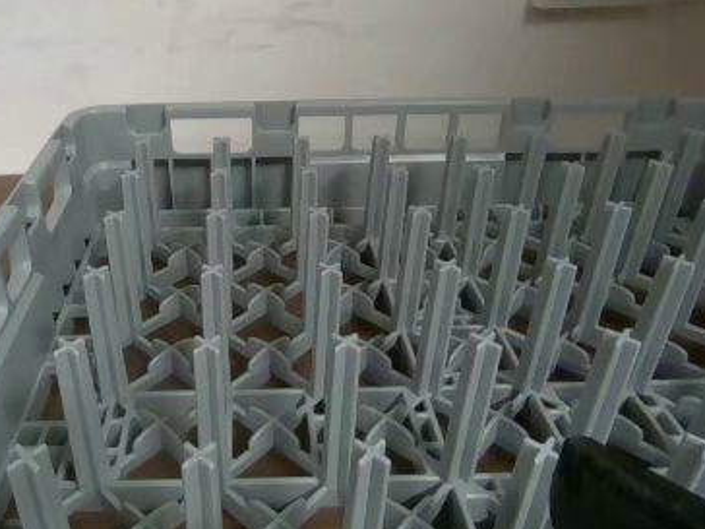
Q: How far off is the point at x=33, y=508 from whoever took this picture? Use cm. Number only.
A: 18.9
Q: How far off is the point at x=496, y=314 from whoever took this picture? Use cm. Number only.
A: 38.6
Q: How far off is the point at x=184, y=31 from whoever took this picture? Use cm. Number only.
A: 53.9
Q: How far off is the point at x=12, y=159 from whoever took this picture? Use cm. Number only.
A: 55.7
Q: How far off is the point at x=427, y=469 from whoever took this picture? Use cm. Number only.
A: 29.6
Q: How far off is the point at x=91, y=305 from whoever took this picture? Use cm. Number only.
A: 27.4
